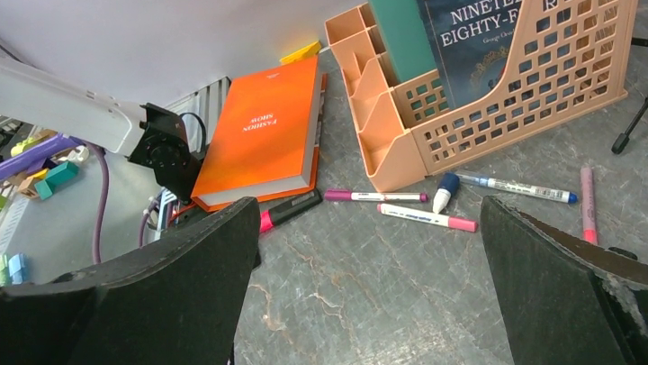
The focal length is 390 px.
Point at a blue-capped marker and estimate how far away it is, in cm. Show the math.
Location: (450, 180)
Edges: (434, 213), (454, 174)
Span in pixels = √((454 − 434)² + (213 − 174)²) = 44 px
Real span ≈ 5.4 cm
Depth = focal length × real span ÷ span in pixels = 390 × 5.4 ÷ 44 = 47.9 cm
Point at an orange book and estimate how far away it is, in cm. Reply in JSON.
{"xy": [259, 164], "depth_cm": 55.2}
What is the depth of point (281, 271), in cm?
48.4
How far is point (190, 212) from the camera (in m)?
0.593
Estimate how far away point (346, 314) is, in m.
0.421
